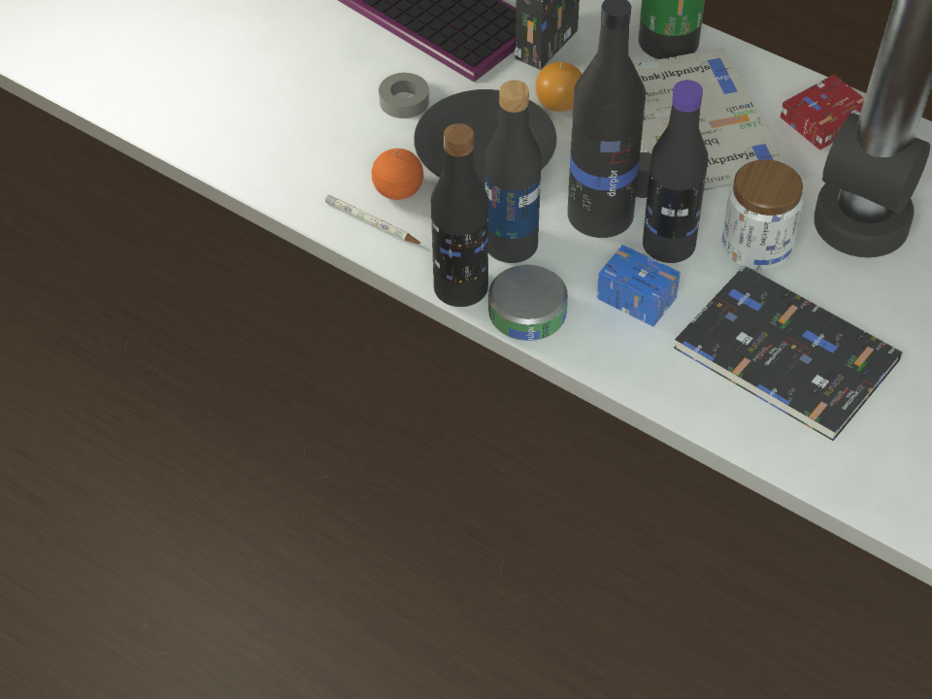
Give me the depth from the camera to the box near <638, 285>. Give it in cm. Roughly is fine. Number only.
184
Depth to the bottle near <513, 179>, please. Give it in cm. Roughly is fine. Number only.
182
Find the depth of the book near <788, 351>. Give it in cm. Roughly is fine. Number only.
182
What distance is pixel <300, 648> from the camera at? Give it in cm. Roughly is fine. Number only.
230
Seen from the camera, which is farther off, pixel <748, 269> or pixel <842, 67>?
pixel <842, 67>
